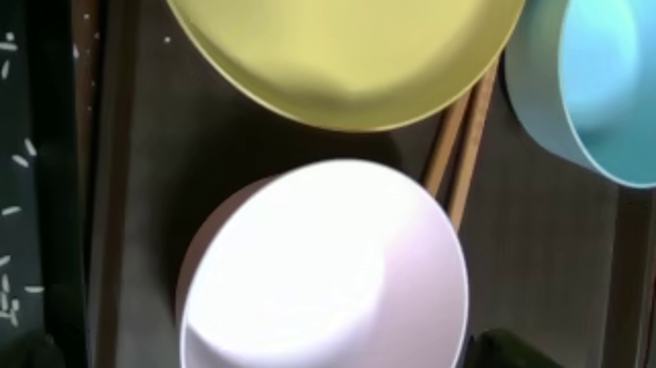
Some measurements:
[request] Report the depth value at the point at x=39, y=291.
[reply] 23.8 centimeters
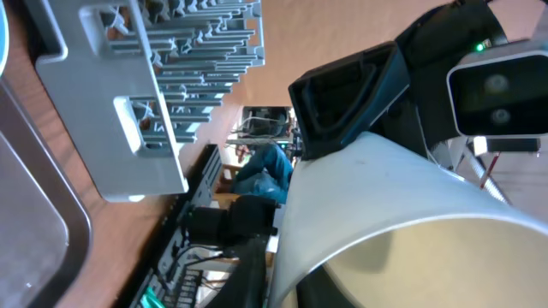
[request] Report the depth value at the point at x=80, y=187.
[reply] 27.6 centimeters
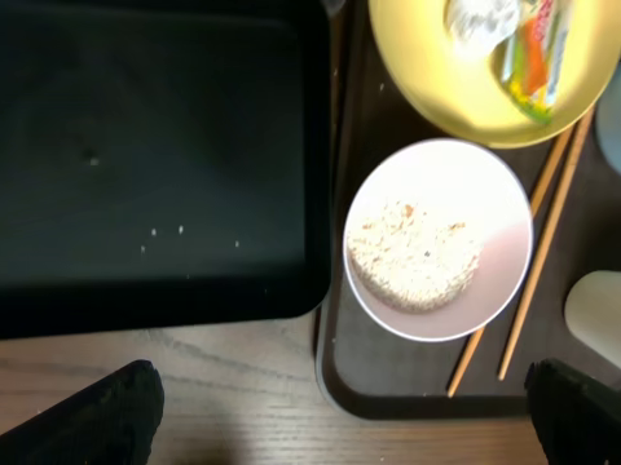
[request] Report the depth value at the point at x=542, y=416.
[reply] 8.5 centimeters
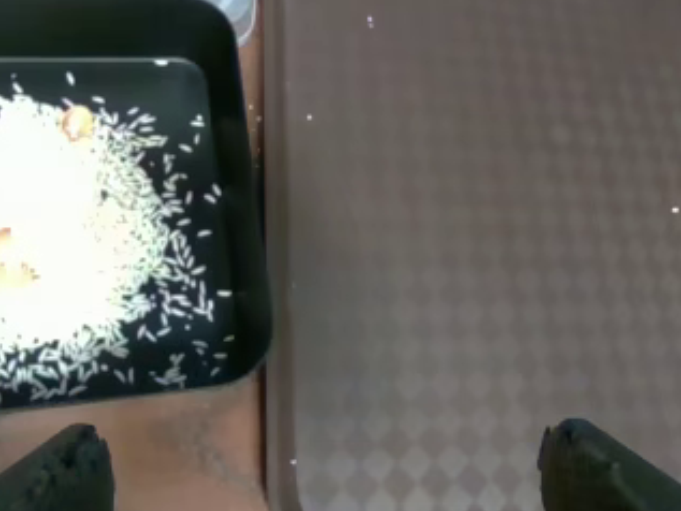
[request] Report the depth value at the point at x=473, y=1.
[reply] 42.1 centimeters
